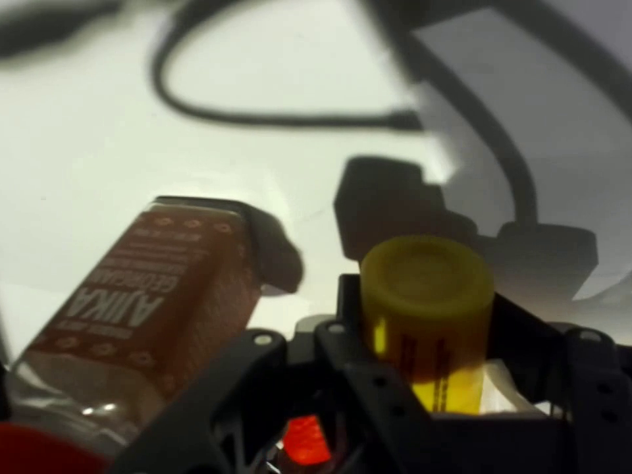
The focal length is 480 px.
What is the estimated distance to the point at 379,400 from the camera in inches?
3.57

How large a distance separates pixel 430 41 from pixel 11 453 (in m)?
0.145

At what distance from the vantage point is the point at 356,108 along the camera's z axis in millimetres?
140

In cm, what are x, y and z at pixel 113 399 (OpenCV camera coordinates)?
(-5.3, 4.2, 12.7)

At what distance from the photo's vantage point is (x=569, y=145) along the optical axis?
0.429 ft

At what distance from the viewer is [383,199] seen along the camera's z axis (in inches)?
6.33

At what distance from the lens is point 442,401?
14.3cm

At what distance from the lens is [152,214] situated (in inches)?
7.03

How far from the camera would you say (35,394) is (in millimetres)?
129

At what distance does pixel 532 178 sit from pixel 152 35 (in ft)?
0.387

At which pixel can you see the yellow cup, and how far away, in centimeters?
[431,280], 14.1 centimeters

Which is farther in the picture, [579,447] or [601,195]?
[601,195]

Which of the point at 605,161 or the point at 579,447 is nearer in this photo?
the point at 579,447

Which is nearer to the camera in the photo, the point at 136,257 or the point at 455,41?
the point at 455,41

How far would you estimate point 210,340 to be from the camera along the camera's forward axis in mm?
154

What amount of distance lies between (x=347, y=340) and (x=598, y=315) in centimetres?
10.6

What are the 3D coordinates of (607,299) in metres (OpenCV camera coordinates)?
(0.101, 0.022, 0.165)
